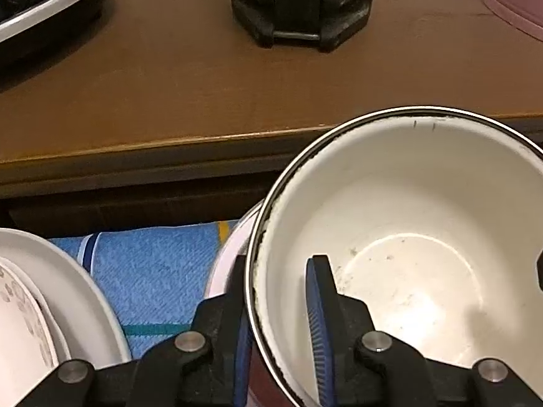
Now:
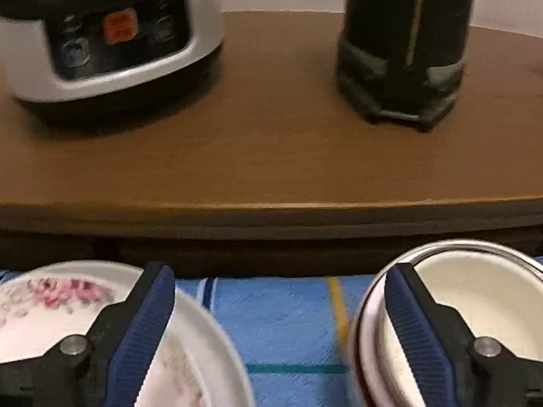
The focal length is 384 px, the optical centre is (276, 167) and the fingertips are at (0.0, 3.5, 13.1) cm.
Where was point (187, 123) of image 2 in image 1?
[70, 70]
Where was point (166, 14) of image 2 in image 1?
out of view
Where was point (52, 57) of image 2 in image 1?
out of view
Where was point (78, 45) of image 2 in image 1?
out of view
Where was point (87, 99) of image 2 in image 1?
out of view
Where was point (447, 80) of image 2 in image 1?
out of view
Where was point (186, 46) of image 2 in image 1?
out of view
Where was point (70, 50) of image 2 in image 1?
out of view
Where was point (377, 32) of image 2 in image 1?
out of view
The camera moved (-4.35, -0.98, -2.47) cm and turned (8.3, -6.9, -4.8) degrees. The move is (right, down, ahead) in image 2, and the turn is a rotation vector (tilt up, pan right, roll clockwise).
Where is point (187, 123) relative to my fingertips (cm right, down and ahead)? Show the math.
Match in image 1: (70, 70)
Lens distortion: too large to triangulate
Depth by eye ≈ 28.6 cm
Right of the camera ≈ -6.8 cm
Down from the camera ≈ -3.3 cm
From the fingertips = (right, down, depth) − fingertips = (-6.8, -3.3, 28.6) − (0.0, 3.5, 13.1) = (-6.8, -6.8, 15.5) cm
Is that point where the fingertips would close? no
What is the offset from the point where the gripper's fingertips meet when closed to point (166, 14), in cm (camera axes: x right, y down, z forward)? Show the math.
Match in image 1: out of view, so can't triangulate
Depth by eye ≈ 24.5 cm
Right of the camera ≈ -7.6 cm
Down from the camera ≈ -10.7 cm
From the fingertips = (right, down, depth) − fingertips = (-7.6, -10.7, 24.5) − (0.0, 3.5, 13.1) = (-7.6, -14.2, 11.4) cm
Is that point where the fingertips would close? no
